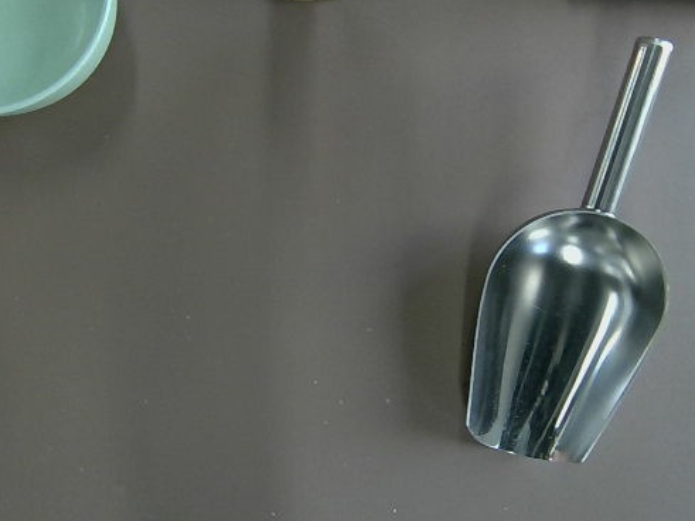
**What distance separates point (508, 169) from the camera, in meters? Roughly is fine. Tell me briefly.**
From the viewpoint of this photo, point (508, 169) is 0.38 meters away.

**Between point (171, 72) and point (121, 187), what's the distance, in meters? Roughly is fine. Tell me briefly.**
distance from point (171, 72) to point (121, 187) is roughly 0.07 meters

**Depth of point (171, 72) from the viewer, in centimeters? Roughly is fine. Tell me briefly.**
The distance between the lens and point (171, 72) is 38 centimeters.

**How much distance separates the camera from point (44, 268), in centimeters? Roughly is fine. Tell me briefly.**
From where the picture was taken, point (44, 268) is about 38 centimeters away.

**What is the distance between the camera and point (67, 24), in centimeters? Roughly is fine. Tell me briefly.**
Point (67, 24) sits 37 centimeters from the camera.

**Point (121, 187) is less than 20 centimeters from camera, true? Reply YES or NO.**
NO

